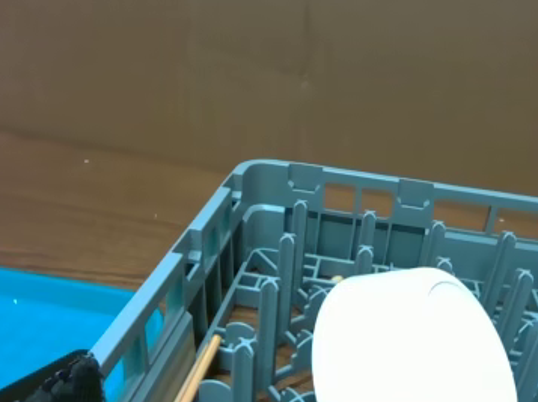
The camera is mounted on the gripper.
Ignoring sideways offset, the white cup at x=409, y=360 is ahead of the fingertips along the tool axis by 8.3 centimetres.
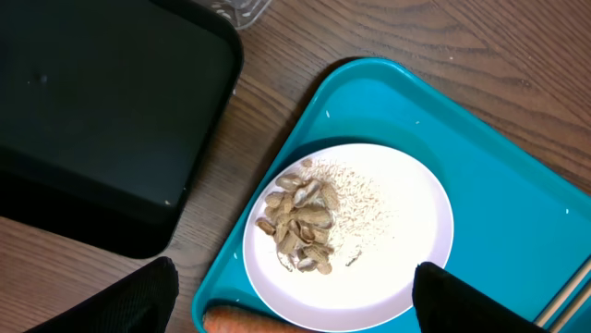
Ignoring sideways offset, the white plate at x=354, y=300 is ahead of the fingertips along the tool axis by 13.8 centimetres.
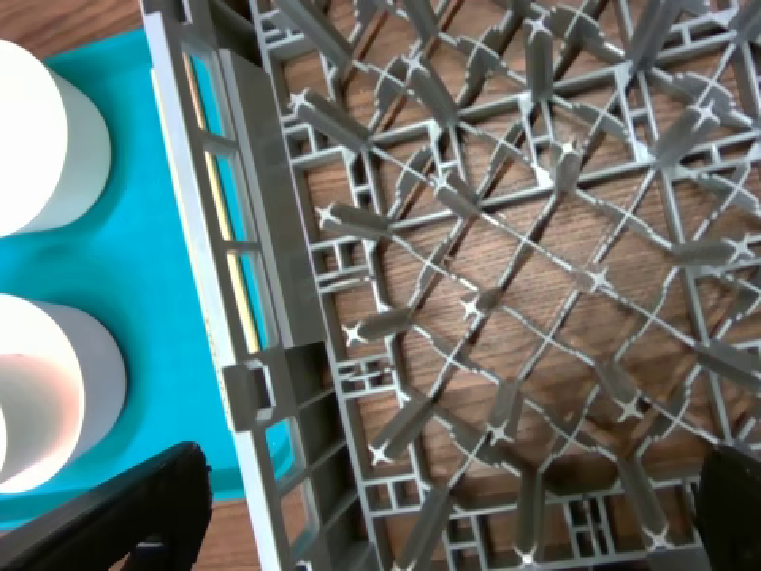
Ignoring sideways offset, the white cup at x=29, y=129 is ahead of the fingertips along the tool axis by 23.9 centimetres.
